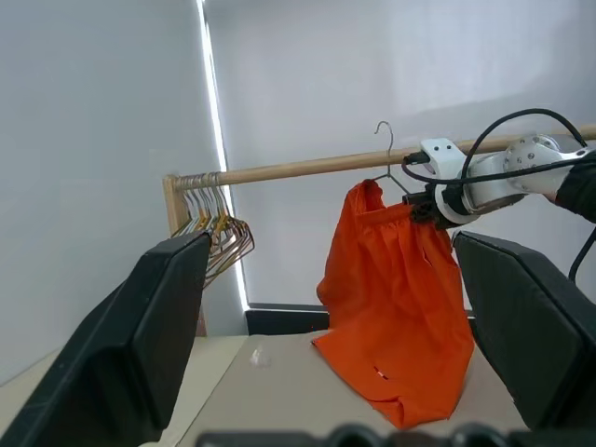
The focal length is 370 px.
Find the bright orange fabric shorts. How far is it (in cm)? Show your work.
Pixel: (396, 299)
Opposite edges: (319, 283), (471, 331)
Size in the image = √((471 − 319)² + (331 − 283)²) = 159 px
Actual size ≈ 26.2 cm
Depth = focal length × actual size / size in the image = 370 × 26.2 / 159 = 61.0 cm
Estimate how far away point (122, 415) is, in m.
0.066
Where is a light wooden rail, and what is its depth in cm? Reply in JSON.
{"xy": [306, 169], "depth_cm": 70.6}
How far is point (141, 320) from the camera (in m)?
0.064
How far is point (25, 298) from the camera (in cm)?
63.0
